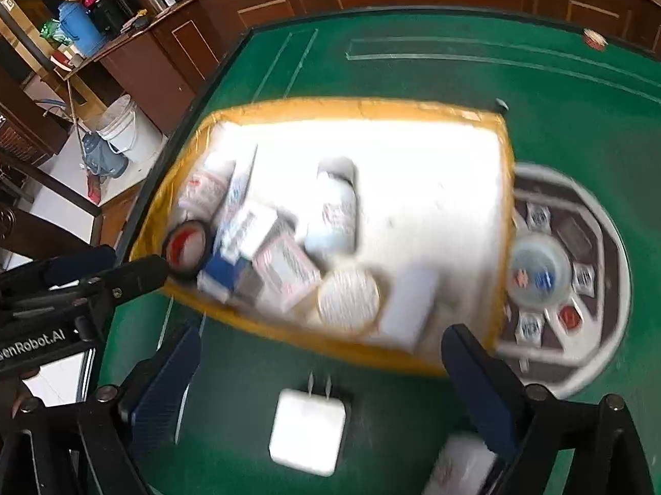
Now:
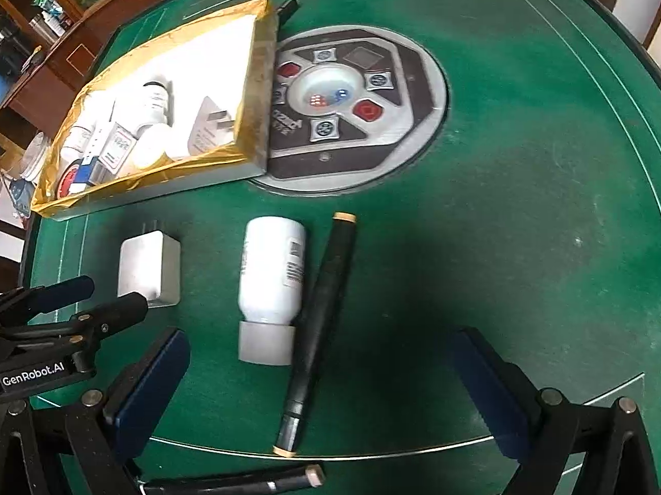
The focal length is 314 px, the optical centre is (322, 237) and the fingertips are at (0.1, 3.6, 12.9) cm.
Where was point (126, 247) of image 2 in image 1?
[290, 404]
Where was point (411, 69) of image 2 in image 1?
[610, 271]
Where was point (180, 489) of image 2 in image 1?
out of view
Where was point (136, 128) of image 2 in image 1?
[319, 250]
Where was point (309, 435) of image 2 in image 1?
out of view
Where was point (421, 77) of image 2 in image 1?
[615, 285]
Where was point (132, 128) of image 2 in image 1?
[310, 246]
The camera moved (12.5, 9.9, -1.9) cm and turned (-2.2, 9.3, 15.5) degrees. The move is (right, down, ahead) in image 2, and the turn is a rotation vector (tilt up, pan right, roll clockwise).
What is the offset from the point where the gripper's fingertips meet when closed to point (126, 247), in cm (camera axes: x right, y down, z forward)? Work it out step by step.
In image 1: (290, 404)
Lens distortion: too large to triangulate
Depth ≈ 20.1 cm
Right of the camera ≈ -14.6 cm
Down from the camera ≈ 0.8 cm
Offset = (right, down, depth) − fingertips = (-14.6, 0.8, 20.1) − (0.1, 3.6, 12.9) = (-14.7, -2.8, 7.2) cm
Between the fingers? no
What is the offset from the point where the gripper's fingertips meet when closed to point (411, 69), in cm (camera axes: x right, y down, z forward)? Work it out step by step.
In image 1: (610, 271)
Lens distortion: too large to triangulate
Depth ≈ 22.2 cm
Right of the camera ≈ 7.3 cm
Down from the camera ≈ -13.7 cm
Offset = (right, down, depth) − fingertips = (7.3, -13.7, 22.2) − (0.1, 3.6, 12.9) = (7.2, -17.3, 9.3) cm
Between the fingers? no
